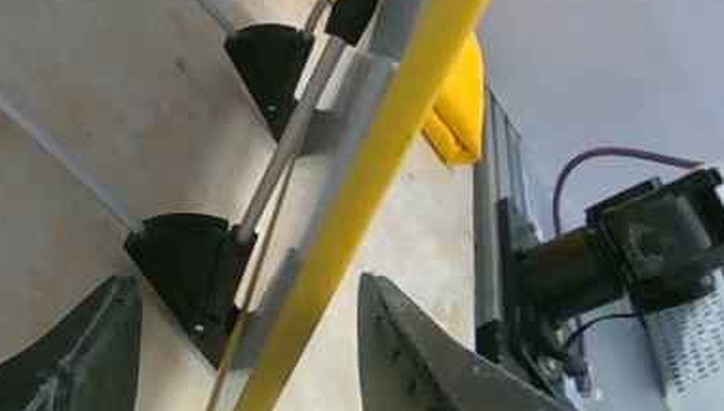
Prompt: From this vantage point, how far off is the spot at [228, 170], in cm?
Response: approximately 36.0 cm

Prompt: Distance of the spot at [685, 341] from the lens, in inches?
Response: approximately 38.9 in

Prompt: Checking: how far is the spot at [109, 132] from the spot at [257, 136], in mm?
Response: approximately 112 mm

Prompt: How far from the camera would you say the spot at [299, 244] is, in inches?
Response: approximately 5.7 in

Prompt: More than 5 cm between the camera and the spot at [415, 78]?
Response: yes

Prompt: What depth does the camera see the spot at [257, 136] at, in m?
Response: approximately 0.400 m

